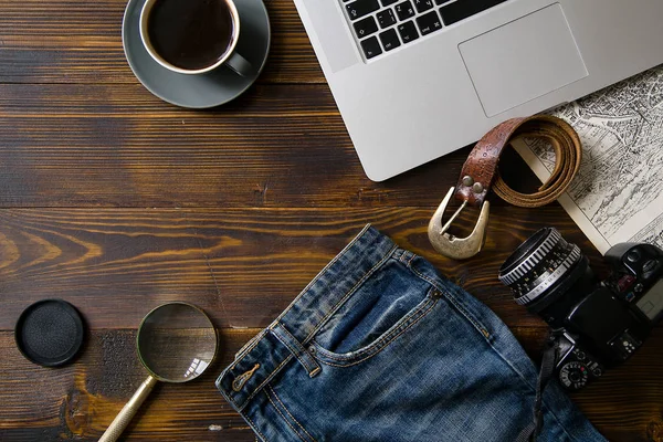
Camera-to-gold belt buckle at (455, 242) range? 91.3 centimetres
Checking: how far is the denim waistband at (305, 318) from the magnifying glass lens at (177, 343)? 12.7 centimetres
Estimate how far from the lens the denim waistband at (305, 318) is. 90.8 centimetres
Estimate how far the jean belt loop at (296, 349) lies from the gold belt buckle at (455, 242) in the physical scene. 18.1 centimetres
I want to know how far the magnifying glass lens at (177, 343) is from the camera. 92.5 centimetres
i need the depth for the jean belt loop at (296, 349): 90.3 centimetres
